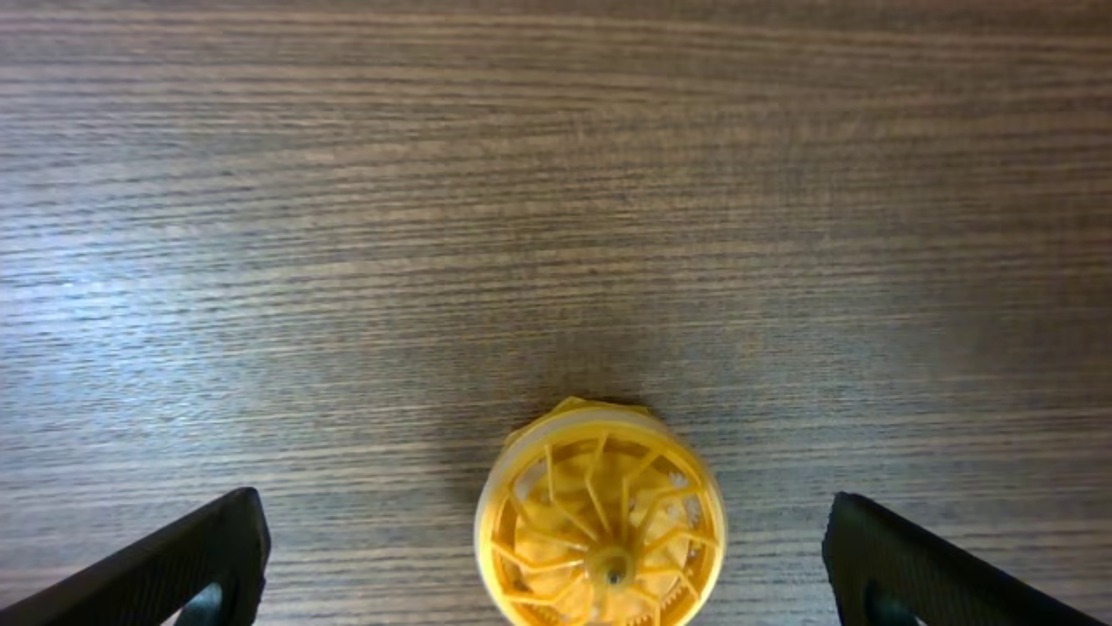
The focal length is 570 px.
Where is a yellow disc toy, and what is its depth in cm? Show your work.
Pixel: (600, 519)
Opposite edges: (476, 512), (723, 512)
Size in pixels = 723 - 476 = 247 px
Actual size ≈ 5.0 cm
Distance = focal length · actual size / size in pixels = 570 · 5.0 / 247 = 11.5 cm
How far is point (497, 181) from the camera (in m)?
0.136
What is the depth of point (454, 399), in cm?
13.7
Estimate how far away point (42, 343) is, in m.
0.135
